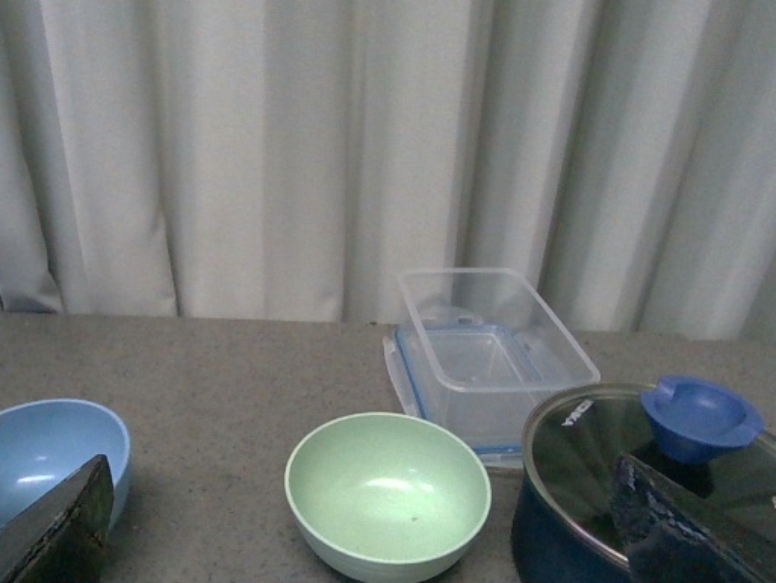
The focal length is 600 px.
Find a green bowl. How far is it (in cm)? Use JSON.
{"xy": [388, 492], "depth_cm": 44.1}
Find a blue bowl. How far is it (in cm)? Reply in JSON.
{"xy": [43, 439], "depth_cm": 42.6}
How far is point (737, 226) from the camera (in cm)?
60.1
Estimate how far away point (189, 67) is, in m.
0.552
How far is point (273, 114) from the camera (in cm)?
55.9
